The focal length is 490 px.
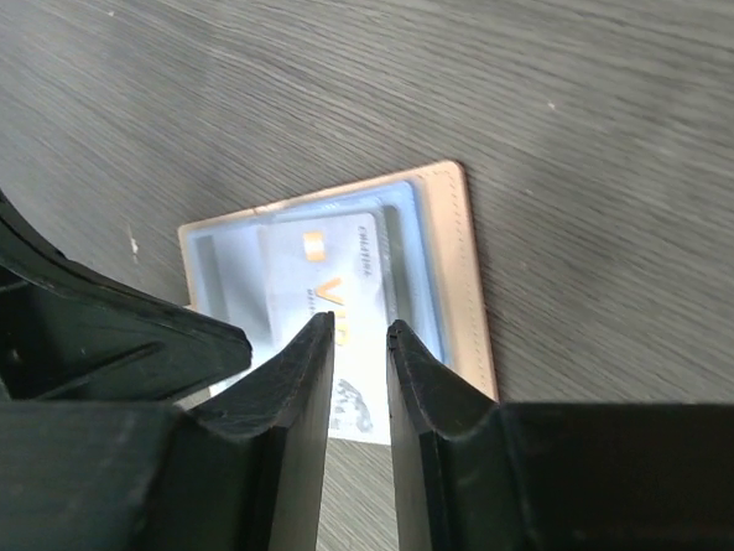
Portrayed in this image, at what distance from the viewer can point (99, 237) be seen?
0.304 metres

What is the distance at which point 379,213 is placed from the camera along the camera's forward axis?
0.566ft

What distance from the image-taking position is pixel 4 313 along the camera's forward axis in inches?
6.22

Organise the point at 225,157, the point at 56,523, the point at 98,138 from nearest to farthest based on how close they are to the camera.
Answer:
the point at 56,523
the point at 225,157
the point at 98,138

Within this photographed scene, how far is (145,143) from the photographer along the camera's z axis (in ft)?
0.846

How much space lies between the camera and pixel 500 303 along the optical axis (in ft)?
0.530

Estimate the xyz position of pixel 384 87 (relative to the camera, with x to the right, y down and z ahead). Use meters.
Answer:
(0.006, -0.067, 0.171)

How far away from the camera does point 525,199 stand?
15.0 cm

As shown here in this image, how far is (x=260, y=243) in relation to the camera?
0.668 feet

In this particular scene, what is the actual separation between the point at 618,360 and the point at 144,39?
25.7 centimetres

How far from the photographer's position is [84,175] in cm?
30.0

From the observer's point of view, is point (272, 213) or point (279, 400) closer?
point (279, 400)

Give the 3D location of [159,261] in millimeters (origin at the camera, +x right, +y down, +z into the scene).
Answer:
(-117, -8, 271)

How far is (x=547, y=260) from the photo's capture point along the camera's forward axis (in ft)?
0.492

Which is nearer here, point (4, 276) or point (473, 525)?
point (473, 525)

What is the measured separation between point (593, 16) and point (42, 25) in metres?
0.322

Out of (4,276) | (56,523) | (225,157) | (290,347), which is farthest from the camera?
(225,157)

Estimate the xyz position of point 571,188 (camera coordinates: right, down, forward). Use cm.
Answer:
(6.0, -2.6, 14.2)

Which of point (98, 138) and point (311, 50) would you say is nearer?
point (311, 50)

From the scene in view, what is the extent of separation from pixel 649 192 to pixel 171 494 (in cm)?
13.7

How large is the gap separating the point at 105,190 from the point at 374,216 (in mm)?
200

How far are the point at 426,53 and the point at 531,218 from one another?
6.5 cm

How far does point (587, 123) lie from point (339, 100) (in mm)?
89
